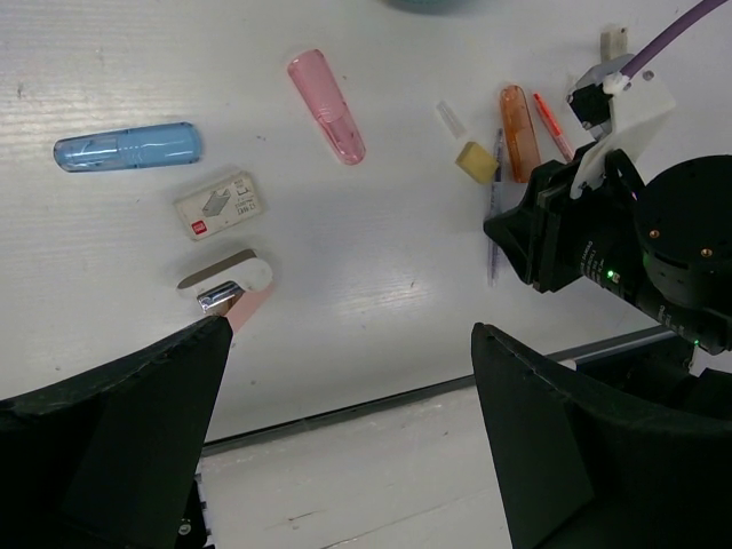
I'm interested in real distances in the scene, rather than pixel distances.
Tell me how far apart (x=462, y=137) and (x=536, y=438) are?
1.093 feet

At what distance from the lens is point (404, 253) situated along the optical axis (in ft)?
1.288

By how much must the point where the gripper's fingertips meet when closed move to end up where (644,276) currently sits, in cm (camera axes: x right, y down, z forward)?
(17.5, -1.8, 12.1)

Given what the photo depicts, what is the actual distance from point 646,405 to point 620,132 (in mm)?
227

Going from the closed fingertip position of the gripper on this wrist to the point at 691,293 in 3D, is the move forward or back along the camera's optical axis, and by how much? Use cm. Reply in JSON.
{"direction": "forward", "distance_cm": 6.9}

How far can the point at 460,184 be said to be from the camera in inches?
15.55

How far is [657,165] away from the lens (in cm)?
48.0

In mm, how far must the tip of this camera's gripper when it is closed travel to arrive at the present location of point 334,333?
243

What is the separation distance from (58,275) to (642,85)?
1.243 ft

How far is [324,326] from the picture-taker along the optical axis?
1.259ft

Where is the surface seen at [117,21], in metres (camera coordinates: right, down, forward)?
(-0.153, -0.158, 0.273)

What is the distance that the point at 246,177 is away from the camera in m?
0.314

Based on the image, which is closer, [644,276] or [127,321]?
[644,276]

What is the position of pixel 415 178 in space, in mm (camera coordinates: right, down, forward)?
(42, -84, 377)

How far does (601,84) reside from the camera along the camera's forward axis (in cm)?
25.2

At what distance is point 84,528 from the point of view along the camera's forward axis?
0.255ft

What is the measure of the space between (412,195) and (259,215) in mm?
129

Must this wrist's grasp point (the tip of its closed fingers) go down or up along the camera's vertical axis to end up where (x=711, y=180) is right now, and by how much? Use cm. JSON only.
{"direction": "up", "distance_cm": 6.2}

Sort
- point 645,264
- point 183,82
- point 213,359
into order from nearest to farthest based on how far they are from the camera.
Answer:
point 213,359, point 645,264, point 183,82

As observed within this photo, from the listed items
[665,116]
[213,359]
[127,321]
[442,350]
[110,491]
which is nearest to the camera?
[110,491]

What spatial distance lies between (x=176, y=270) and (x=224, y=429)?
0.468 feet

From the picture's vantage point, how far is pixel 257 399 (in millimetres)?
379

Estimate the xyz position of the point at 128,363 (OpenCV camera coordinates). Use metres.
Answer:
(-0.053, 0.019, 0.100)

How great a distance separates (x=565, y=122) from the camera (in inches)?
16.51

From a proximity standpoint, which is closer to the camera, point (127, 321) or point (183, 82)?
point (183, 82)

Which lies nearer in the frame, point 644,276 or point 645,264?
point 645,264

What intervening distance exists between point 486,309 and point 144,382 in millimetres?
388
